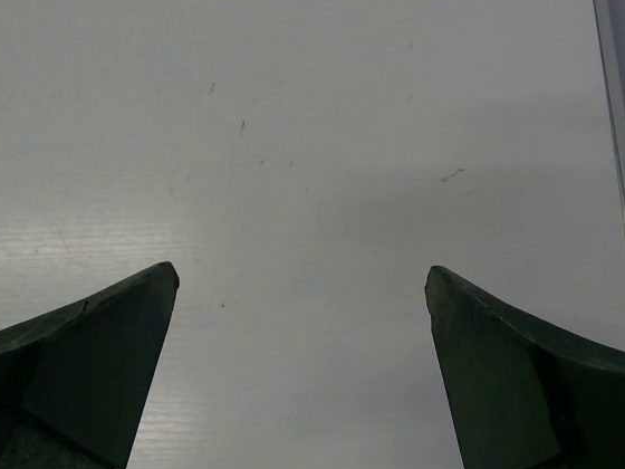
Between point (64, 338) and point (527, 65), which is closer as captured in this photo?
point (64, 338)

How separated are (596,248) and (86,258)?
34.4 centimetres

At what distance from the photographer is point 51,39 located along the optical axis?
1.006 ft

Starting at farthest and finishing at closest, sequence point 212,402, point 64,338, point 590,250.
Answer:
1. point 590,250
2. point 212,402
3. point 64,338

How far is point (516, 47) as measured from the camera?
31.6 cm

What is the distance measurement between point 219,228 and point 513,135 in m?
0.22

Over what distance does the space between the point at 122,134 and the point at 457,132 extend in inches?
9.18

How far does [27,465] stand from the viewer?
78 millimetres

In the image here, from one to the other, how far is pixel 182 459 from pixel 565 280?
274mm

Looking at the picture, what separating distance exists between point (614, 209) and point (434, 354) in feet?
0.54

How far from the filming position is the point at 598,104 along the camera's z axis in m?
0.31

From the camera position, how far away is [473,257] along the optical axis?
0.29 m

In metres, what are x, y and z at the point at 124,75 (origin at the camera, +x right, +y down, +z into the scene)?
(-0.133, -0.112, 0.305)

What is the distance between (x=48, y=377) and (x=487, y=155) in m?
0.29

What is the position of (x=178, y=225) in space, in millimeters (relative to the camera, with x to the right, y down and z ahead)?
(-90, -6, 292)

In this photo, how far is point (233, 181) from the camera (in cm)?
29.7

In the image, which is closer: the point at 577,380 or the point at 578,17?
the point at 577,380

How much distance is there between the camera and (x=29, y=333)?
0.09 meters

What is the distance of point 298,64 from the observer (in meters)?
0.31

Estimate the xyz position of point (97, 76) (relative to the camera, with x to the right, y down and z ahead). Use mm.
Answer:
(-152, -111, 304)

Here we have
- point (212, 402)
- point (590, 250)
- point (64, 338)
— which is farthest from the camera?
point (590, 250)

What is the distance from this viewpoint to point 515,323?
94mm

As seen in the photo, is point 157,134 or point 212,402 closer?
point 212,402
